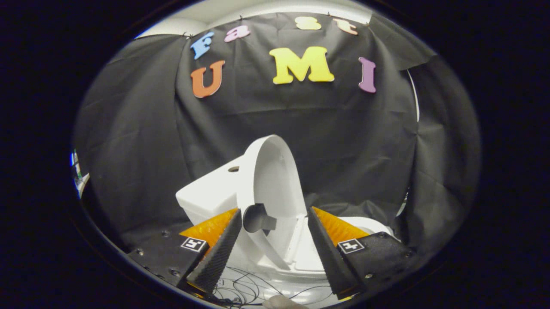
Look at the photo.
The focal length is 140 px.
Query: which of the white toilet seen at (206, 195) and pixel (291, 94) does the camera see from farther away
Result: Pixel (291, 94) is further away.
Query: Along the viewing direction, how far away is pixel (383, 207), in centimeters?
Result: It's about 85.2cm away.
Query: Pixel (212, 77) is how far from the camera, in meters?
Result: Around 0.797m.
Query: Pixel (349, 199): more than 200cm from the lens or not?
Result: No.
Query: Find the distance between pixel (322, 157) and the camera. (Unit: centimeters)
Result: 97.2cm, roughly.
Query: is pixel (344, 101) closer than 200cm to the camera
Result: Yes.
